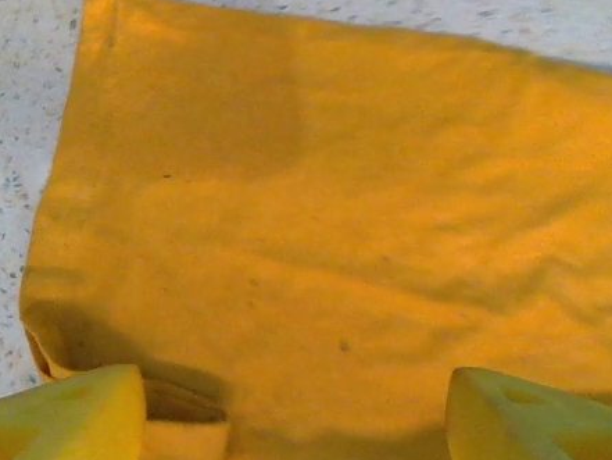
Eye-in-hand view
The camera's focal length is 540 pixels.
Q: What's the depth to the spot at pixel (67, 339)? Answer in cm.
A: 21.7 centimeters
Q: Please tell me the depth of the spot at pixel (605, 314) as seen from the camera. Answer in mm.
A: 216 millimeters
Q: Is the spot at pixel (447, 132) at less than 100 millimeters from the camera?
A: no
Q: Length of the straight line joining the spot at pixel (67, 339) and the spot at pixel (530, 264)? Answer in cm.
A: 18.9 centimeters
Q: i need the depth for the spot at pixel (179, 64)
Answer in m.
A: 0.227 meters
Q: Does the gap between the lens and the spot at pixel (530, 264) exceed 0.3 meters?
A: no
